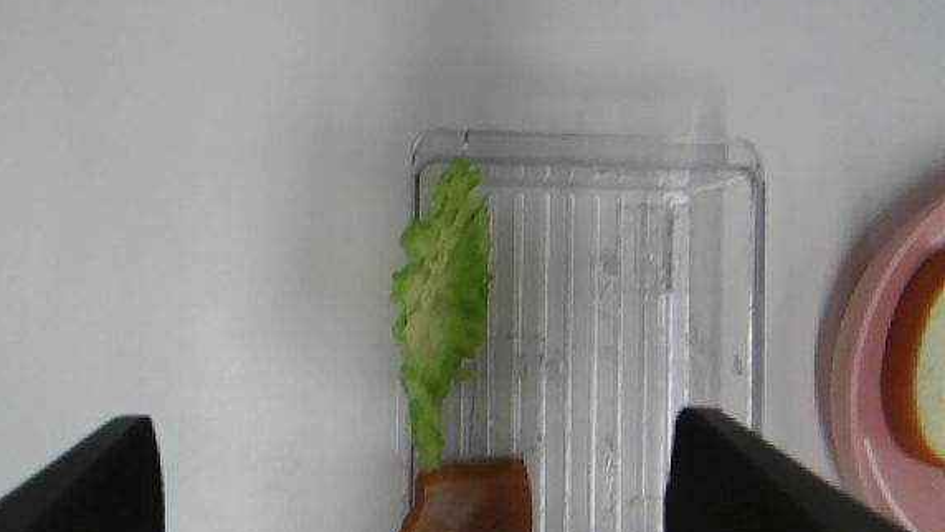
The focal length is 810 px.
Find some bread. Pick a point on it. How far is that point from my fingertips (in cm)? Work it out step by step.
Where the fingertips would meet: at (412, 468), depth ≈ 12.1 cm
Bread: at (914, 357), depth ≈ 34.3 cm
Forward = object depth - fingertip depth = 34.3 - 12.1 = 22.2 cm
Right of the fingertips ≈ 20.9 cm
Down from the fingertips ≈ 1.1 cm
Distance = √(forward² + right² + down²) = √(22.2² + 20.9² + 1.1²) = 30.5 cm
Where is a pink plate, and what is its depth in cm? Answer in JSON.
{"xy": [902, 488], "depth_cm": 35.8}
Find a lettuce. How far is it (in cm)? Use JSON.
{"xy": [436, 266], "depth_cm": 29.8}
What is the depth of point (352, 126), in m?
0.347
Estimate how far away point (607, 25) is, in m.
0.357
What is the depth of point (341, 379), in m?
0.345
